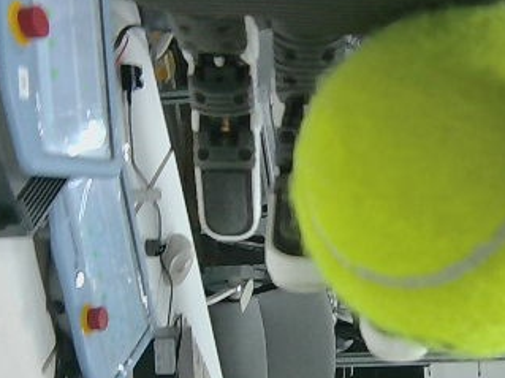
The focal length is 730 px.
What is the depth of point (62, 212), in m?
0.670
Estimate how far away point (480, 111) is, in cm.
10.1
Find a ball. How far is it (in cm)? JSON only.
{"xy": [442, 182], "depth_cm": 10.3}
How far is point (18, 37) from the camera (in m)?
0.546
